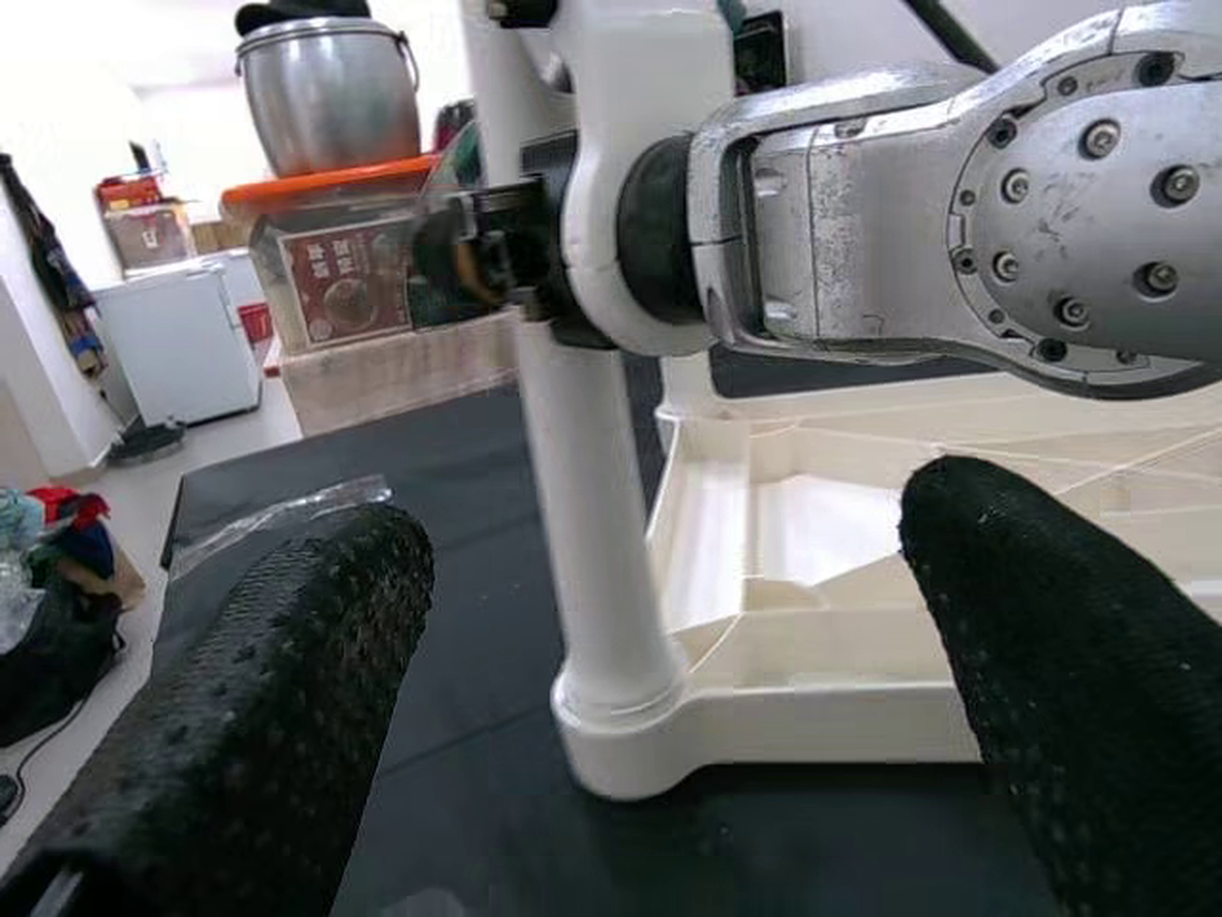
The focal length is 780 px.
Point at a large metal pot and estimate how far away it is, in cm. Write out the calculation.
Location: (329, 85)
Opposite edges: (250, 104), (416, 80)
Span in the image = sqrt((416 - 250)^2 + (104 - 80)^2) = 168 px
Actual span: about 26.4 cm
Depth = focal length * actual span / span in the image = 780 * 26.4 / 168 = 122.6 cm
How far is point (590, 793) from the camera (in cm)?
28.9
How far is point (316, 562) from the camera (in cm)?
7.7
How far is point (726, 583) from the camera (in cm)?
39.0
